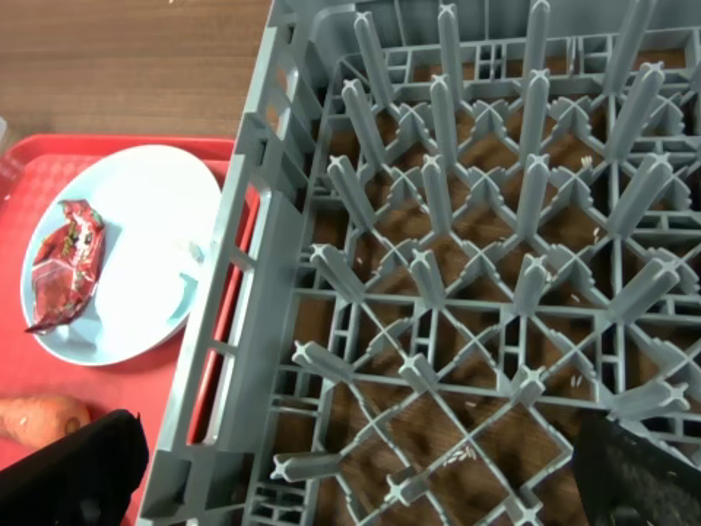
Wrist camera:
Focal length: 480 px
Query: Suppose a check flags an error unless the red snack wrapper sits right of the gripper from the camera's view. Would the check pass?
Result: no
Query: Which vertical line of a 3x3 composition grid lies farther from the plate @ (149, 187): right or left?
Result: right
